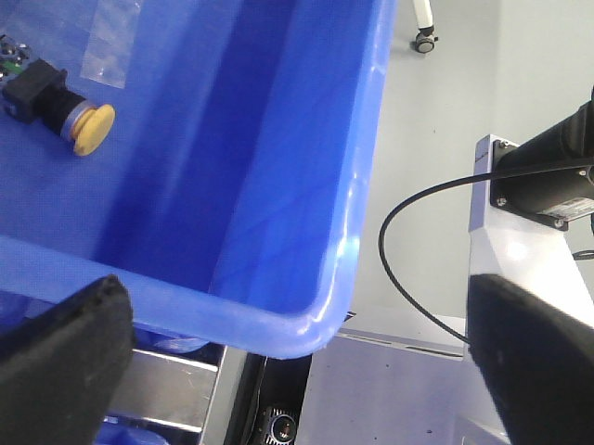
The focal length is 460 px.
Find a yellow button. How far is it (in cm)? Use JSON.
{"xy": [91, 129], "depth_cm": 28.9}
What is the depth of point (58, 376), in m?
0.074
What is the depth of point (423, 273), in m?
1.258
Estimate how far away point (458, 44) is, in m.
1.628
